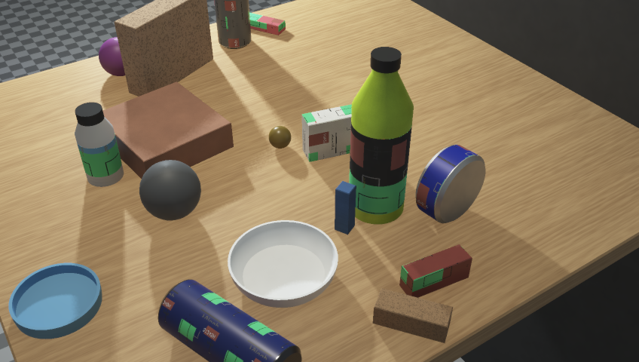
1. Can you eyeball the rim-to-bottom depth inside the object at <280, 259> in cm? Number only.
2.4
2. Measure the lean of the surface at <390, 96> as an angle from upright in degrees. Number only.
26
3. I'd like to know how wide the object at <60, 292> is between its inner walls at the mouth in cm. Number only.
8.0
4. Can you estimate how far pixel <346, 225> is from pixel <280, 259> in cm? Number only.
8.3
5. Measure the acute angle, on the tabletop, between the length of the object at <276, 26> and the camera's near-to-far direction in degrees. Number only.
63
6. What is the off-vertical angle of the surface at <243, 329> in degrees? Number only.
88
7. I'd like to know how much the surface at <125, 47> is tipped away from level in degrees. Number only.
90
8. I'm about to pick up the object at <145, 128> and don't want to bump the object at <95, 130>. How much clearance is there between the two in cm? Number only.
0.8
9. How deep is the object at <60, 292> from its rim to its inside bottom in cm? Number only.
1.1
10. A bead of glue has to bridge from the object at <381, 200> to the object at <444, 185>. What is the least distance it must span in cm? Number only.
1.5
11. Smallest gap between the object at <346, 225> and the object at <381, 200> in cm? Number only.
1.2
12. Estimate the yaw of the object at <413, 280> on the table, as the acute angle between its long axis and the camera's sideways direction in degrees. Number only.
26
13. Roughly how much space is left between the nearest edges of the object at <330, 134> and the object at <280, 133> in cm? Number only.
1.6
